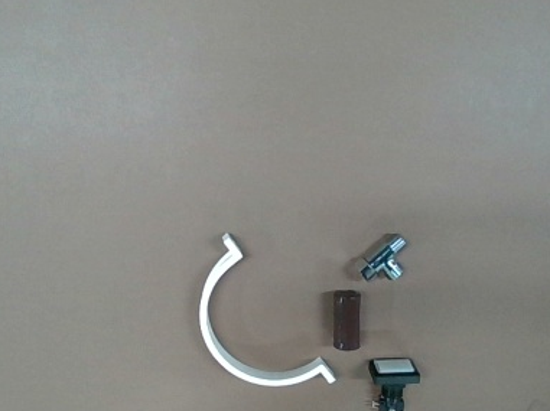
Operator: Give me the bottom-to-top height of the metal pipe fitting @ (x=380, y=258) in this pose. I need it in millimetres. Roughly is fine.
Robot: 20 mm
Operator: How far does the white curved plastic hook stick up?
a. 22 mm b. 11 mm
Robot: a. 22 mm
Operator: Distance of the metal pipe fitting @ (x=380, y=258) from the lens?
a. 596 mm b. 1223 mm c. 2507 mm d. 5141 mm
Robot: a. 596 mm
